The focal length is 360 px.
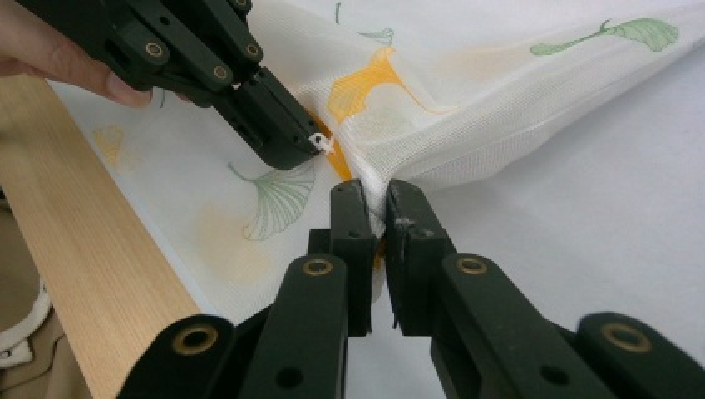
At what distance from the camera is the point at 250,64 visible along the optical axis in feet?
0.449

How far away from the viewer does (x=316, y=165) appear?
0.181m

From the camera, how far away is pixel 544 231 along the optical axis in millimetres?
154

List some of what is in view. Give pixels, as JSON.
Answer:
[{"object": "mesh", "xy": [499, 107]}]

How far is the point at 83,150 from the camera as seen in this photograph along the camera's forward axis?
23.4 cm

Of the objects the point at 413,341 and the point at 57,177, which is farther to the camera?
the point at 57,177

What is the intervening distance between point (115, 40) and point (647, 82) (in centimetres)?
22.2

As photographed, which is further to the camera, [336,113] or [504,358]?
[336,113]

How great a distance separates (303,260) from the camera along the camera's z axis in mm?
73

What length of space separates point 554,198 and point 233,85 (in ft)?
0.473

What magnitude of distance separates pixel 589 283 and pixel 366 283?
4.47 inches

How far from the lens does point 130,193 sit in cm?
21.0

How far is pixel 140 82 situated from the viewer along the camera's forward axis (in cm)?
12.1

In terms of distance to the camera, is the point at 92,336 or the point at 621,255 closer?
the point at 621,255

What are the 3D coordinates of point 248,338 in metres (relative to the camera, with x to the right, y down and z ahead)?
(-0.018, 0.024, 0.062)

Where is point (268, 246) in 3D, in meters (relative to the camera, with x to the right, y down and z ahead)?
(-0.041, 0.023, 0.177)

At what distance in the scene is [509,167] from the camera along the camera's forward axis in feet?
0.552
